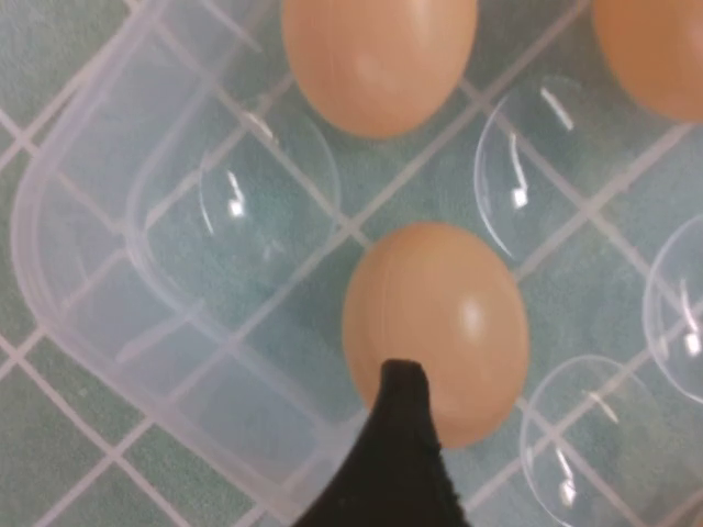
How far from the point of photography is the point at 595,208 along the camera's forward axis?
161 mm

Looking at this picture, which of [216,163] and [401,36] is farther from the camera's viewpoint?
[216,163]

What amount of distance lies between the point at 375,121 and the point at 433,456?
0.238ft

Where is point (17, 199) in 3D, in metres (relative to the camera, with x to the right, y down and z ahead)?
(-0.085, -0.019, 0.175)

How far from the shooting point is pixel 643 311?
0.532ft

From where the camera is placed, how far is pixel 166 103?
0.562 feet

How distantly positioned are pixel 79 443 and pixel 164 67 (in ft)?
0.335

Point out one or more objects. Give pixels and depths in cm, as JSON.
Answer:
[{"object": "box wall", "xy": [66, 298], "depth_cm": 17.7}]

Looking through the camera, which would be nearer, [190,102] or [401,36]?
[401,36]

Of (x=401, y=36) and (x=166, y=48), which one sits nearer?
(x=401, y=36)

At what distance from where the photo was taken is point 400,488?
72 millimetres

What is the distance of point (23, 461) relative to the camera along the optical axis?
183 mm

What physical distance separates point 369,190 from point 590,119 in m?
0.055

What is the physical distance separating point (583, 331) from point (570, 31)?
0.072m

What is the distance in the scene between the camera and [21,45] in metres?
0.170

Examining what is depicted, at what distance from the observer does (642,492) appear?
166 mm

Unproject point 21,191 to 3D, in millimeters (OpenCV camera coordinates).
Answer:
(-84, -21, 175)

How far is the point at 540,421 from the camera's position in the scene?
16.7cm
